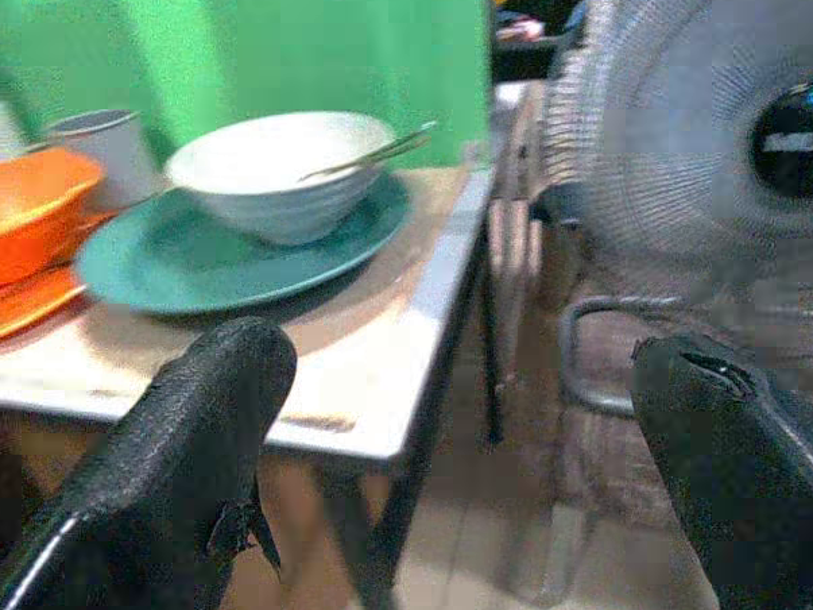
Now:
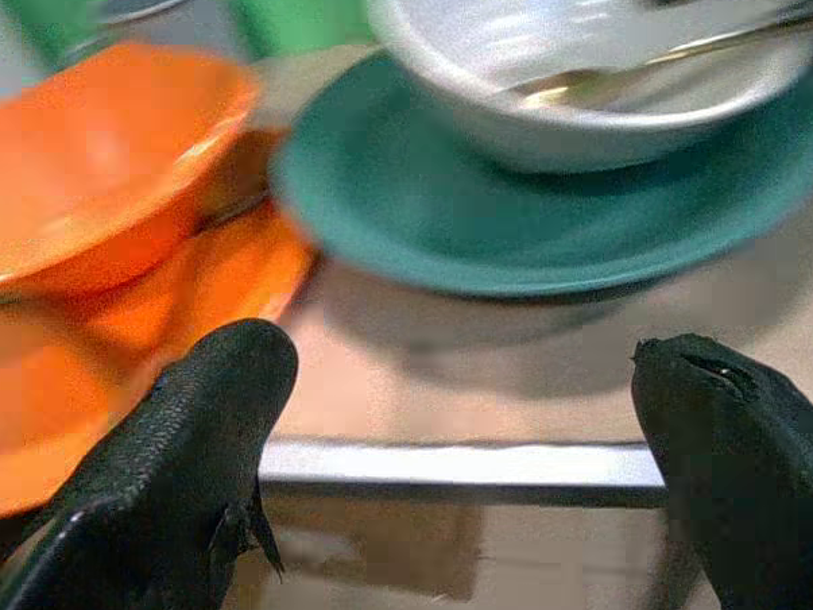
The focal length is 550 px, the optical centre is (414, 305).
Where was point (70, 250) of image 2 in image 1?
out of view
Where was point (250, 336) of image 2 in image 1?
on the gripper
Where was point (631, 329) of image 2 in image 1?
hidden
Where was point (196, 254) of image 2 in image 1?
[39, 279]
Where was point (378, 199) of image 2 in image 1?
[152, 259]
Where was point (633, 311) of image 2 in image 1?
hidden
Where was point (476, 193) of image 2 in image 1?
[212, 265]
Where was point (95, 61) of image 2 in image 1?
[35, 157]
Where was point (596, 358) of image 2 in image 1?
hidden
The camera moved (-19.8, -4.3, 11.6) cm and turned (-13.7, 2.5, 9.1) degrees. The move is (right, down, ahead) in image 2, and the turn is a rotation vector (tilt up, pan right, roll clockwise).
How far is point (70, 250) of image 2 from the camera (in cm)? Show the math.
Match in image 1: out of view, so can't triangulate
Estimated depth ≈ 19.0 cm
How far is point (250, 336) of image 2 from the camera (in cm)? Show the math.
Match in image 1: it moves with the camera, so can't triangulate
Estimated depth ≈ 8.8 cm
